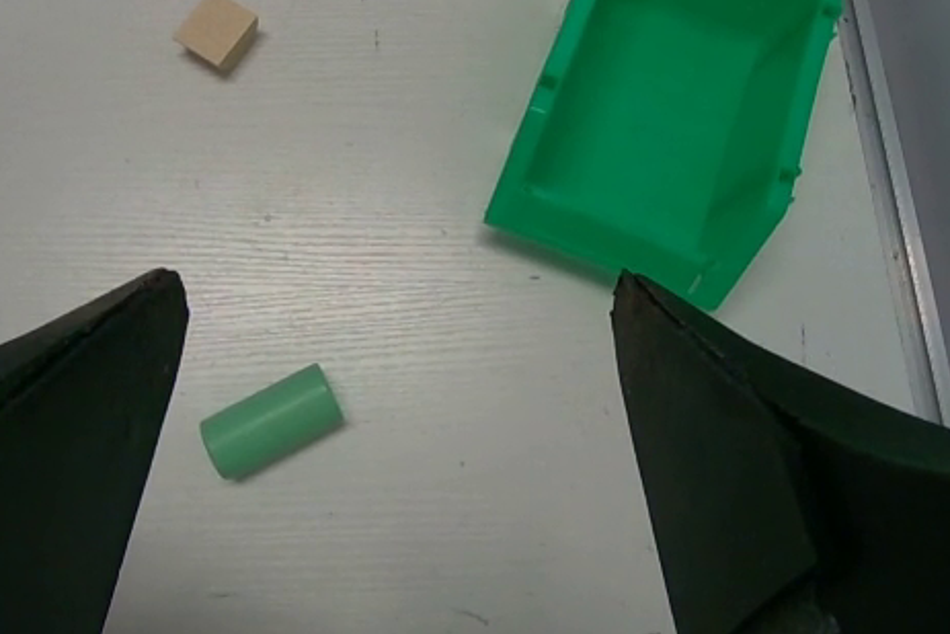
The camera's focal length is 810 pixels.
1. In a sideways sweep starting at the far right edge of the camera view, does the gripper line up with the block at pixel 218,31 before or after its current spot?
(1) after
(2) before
1
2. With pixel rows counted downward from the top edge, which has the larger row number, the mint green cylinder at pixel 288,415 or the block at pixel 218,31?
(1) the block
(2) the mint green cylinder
2
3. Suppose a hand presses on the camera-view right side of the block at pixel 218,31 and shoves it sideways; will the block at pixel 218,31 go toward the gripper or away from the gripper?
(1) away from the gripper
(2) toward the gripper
1
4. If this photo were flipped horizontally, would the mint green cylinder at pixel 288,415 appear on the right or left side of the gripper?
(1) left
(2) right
2
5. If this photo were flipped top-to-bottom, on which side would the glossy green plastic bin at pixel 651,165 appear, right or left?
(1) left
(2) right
2
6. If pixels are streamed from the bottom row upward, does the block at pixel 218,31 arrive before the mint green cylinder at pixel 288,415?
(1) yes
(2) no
2
